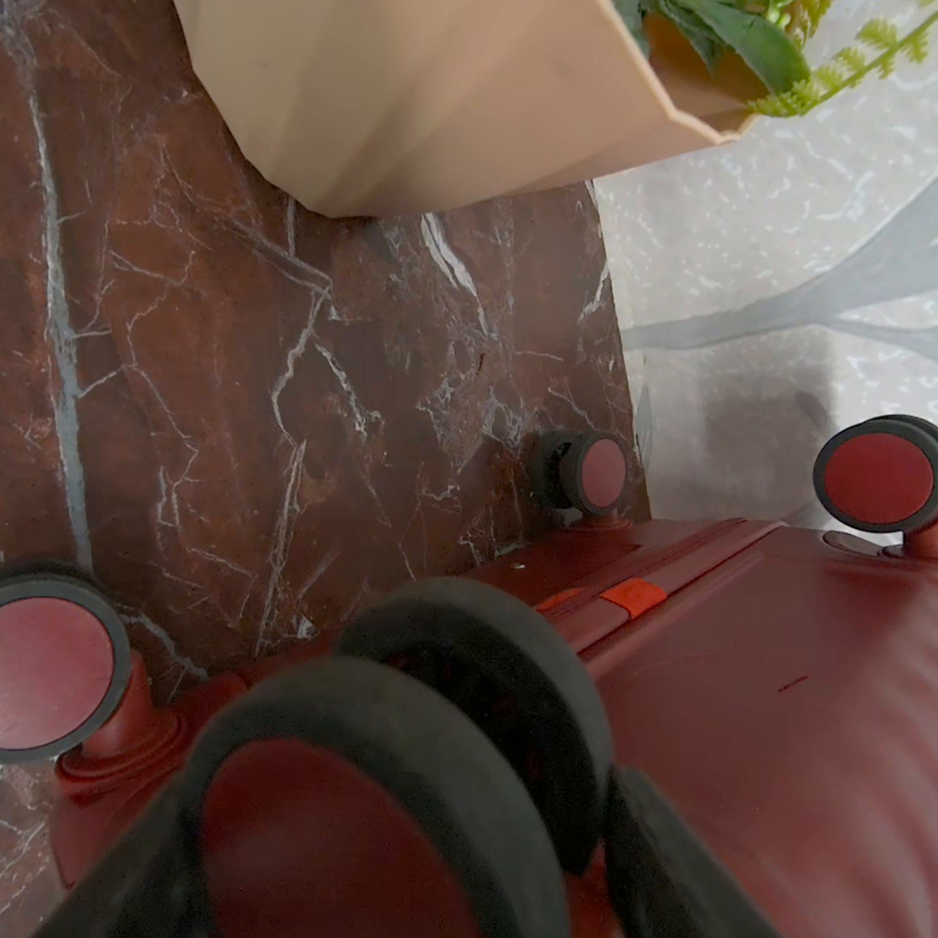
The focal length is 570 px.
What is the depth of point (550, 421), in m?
0.43
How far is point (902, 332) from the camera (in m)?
0.38
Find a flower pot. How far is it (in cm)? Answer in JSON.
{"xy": [402, 95], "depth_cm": 17.5}
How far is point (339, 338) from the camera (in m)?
0.30
